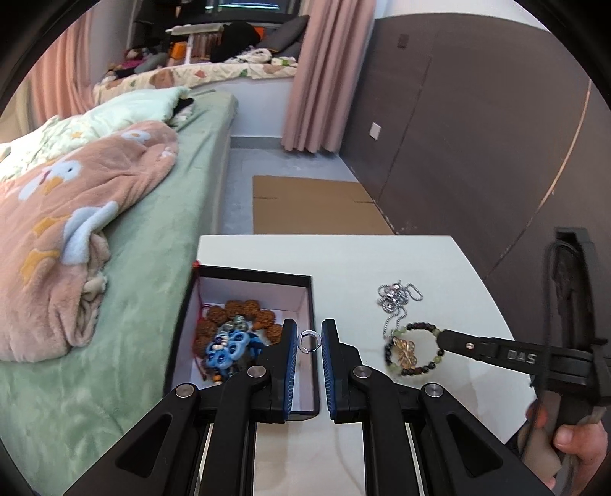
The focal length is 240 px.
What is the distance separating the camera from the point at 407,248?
0.348m

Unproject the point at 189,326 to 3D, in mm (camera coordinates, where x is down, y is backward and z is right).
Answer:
(49, -167, -94)

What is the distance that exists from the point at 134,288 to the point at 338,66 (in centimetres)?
156.8

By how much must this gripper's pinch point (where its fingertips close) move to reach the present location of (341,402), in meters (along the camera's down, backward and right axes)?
(0.010, 0.064, 0.011)

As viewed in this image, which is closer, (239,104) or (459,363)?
(459,363)

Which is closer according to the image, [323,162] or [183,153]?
[183,153]

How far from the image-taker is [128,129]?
0.385 m

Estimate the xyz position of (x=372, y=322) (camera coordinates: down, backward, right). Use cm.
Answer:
(6.4, -25.0, 7.3)

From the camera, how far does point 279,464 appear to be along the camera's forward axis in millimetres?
138

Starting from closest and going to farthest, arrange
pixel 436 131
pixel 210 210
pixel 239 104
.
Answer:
1. pixel 210 210
2. pixel 436 131
3. pixel 239 104

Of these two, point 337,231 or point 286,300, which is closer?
point 286,300

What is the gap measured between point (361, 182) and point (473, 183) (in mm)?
832

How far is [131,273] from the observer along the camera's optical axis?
0.747ft

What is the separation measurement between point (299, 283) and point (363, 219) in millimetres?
1010

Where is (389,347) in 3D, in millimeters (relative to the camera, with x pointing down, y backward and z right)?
(87, -228, 87)

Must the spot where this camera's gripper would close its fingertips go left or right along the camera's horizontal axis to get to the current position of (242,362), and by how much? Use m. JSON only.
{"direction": "left", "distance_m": 0.048}

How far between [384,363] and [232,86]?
1.661 metres

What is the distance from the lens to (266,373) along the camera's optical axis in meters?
0.077

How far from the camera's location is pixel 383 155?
3.696 feet

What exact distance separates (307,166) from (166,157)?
117.5 cm

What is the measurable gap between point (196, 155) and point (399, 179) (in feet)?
3.025

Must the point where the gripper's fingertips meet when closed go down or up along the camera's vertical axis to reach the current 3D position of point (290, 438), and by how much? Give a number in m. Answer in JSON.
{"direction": "down", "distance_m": 0.108}

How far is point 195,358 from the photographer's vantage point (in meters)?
0.175

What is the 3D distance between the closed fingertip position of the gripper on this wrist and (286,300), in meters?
0.091

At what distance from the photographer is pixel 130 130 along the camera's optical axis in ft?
1.215

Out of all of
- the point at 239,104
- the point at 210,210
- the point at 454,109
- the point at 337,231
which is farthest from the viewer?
the point at 239,104

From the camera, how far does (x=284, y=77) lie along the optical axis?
1.176 metres
